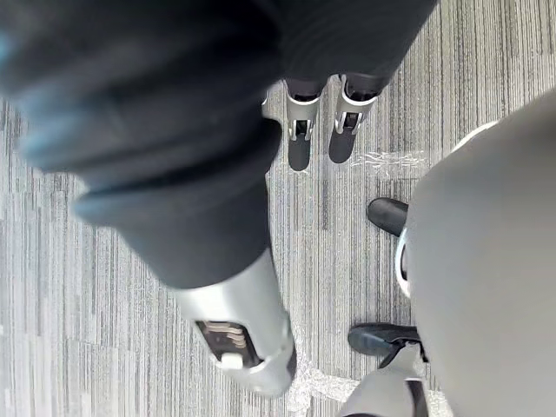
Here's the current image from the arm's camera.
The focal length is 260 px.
The spot at <505, 346> lies at roughly 9.2 cm from the camera.
Measured in 3D, the distance from the spot at <533, 303> to the spot at <462, 365> is 5.0 cm.
The spot at <462, 365> has a depth from the camera of 11.3 cm.
Between the spot at <31, 321> and the spot at <533, 303>, the more distant from the lens is the spot at <31, 321>.
In the real scene, the spot at <129, 282> and the spot at <31, 321> are separated by 54.8 cm, point to point.
From the viewpoint of this photo, the spot at <276, 354> is 7.2 cm away.
Measured in 3D, the distance from the spot at <276, 354> to the spot at <232, 340> is 1.5 cm.
The spot at <232, 340> lies at roughly 6.4 cm from the camera.
